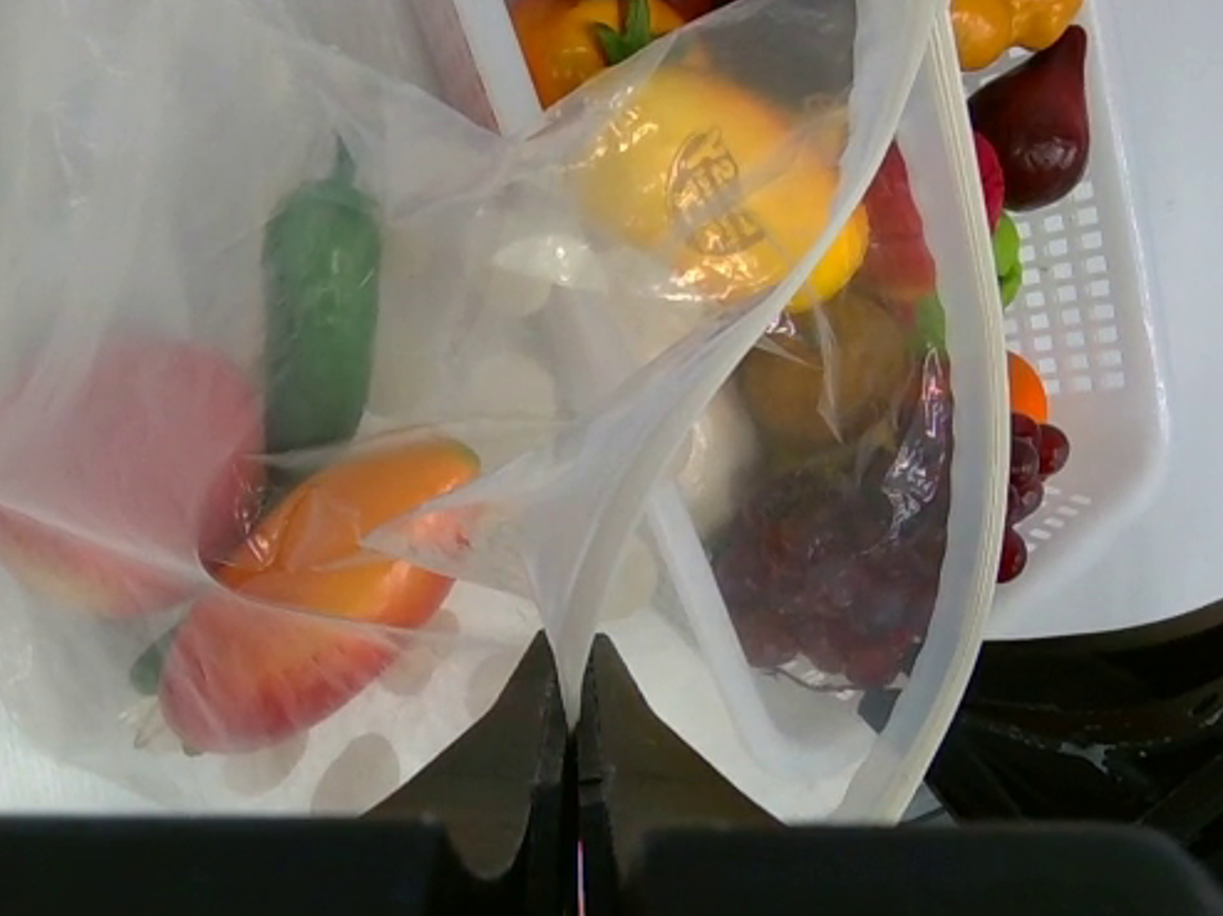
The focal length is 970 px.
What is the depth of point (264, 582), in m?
0.26
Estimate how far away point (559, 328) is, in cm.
29.0
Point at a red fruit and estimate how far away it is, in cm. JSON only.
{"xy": [110, 472], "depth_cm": 27.7}
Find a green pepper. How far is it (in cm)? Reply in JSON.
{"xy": [321, 244], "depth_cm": 28.6}
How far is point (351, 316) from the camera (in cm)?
28.5
